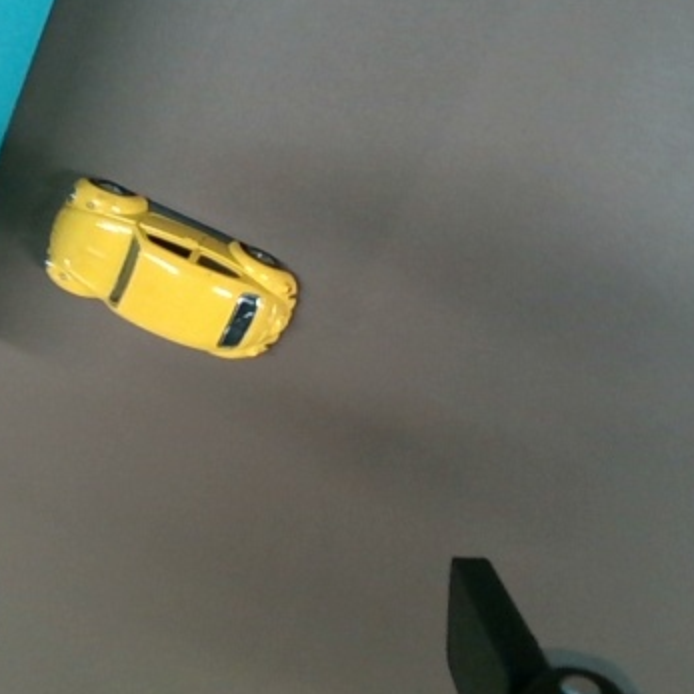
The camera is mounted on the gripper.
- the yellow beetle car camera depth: 305 mm
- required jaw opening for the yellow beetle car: 49 mm
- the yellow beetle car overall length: 107 mm
